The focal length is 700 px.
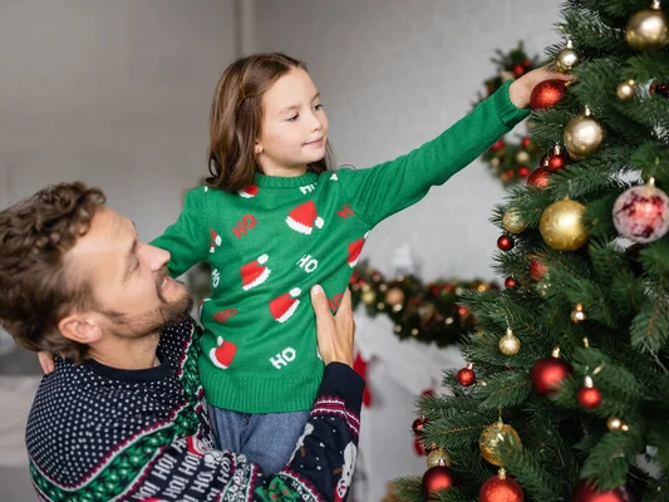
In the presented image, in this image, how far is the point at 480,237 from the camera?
2949 mm

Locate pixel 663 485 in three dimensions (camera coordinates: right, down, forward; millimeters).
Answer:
(404, 288, 860)

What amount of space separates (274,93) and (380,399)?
2202 millimetres

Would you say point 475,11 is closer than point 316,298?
No

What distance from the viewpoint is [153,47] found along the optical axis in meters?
4.99

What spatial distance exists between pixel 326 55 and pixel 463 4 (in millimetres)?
1332

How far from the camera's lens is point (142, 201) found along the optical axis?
4.96 m

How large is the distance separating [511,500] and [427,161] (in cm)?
66

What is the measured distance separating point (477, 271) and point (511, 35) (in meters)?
0.96

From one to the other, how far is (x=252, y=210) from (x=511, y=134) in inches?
61.4

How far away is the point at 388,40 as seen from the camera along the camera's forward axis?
361cm

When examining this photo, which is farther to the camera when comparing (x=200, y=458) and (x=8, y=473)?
(x=8, y=473)

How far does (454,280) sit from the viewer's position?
2.88 m

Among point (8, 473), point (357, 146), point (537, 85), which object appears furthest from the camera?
point (357, 146)

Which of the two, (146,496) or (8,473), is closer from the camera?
(146,496)

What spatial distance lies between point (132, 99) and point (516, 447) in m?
4.53

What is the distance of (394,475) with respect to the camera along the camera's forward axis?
3394 mm

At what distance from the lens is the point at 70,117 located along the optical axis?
4.70m

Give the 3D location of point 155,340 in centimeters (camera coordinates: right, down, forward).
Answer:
(-34, 17, 132)

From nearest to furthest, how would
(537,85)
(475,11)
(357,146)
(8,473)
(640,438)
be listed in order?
(640,438)
(537,85)
(8,473)
(475,11)
(357,146)

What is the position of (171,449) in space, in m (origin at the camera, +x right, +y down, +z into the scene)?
(-0.27, 0.33, 1.18)

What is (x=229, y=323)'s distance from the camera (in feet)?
4.73

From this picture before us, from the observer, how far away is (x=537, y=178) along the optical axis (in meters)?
1.07
